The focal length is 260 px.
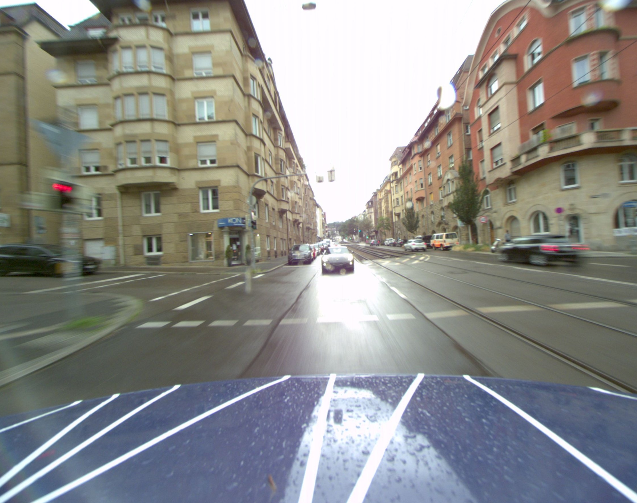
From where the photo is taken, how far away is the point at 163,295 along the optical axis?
30.6 feet

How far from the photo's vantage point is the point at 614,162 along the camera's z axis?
16.5 meters

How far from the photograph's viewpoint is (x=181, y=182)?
18.8 meters

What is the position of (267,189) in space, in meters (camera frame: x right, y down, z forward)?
(-4.98, -6.21, 26.27)

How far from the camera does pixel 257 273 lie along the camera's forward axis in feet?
49.4

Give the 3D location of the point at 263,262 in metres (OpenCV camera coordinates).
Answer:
(-4.83, 0.92, 23.61)

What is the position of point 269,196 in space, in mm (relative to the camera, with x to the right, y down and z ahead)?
(-4955, -5733, 27099)

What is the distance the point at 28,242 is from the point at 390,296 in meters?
26.1

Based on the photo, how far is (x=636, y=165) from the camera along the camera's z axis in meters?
16.7

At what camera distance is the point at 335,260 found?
14.2 metres

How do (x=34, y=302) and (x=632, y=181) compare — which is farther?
(x=632, y=181)

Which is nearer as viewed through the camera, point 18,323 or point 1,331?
point 1,331

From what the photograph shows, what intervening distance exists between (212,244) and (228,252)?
1873mm

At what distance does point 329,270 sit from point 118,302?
8377 mm

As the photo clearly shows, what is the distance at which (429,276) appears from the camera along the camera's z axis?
11139 mm

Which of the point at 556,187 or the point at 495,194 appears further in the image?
the point at 495,194

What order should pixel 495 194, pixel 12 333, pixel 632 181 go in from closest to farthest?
pixel 12 333
pixel 632 181
pixel 495 194

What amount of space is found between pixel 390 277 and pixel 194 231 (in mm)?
14135

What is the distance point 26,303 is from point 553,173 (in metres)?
28.7

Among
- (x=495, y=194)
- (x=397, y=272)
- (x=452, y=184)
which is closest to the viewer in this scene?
(x=397, y=272)

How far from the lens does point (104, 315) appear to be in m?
6.64

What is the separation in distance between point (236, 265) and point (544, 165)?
2426 centimetres

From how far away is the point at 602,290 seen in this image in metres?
6.61
